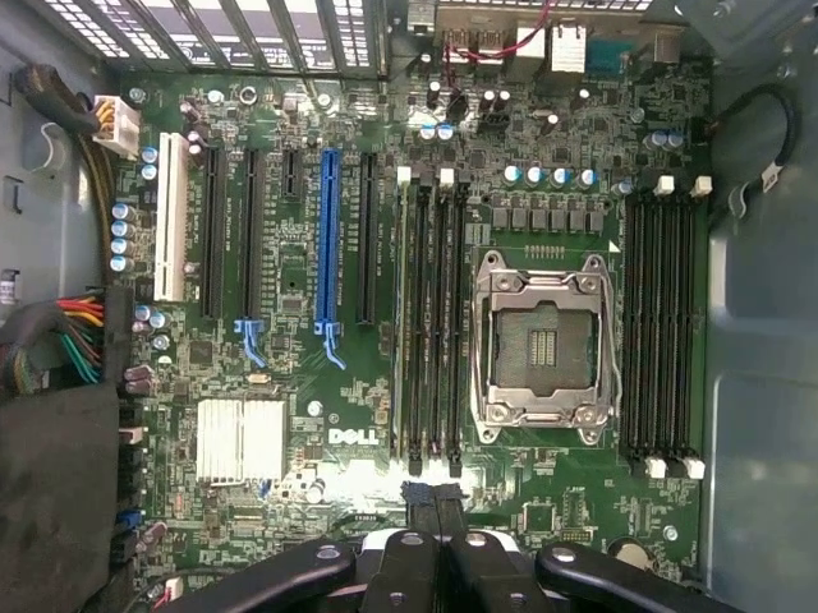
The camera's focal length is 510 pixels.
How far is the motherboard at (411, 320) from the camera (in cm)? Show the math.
Physical size ≈ 30.7 cm
Endpoints: (138, 320), (704, 320)
Size in the image = 704 - 138 = 566 px
Depth = focal length · physical size / size in the image = 510 · 30.7 / 566 = 27.7 cm
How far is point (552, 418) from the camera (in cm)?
27.0
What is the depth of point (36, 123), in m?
0.222
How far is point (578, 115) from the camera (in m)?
0.277
